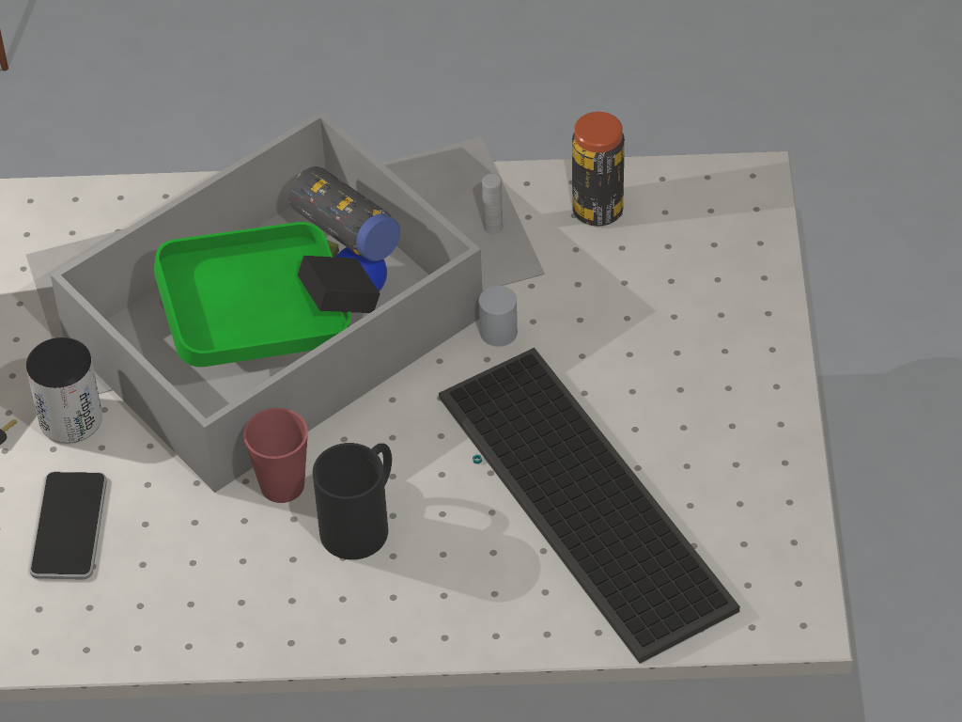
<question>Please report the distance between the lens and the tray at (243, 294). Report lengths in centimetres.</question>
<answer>Approximately 339 cm.</answer>
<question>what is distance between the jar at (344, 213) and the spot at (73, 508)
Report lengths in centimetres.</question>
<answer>Approximately 47 cm.</answer>
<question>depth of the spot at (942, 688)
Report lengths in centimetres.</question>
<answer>Approximately 405 cm.</answer>
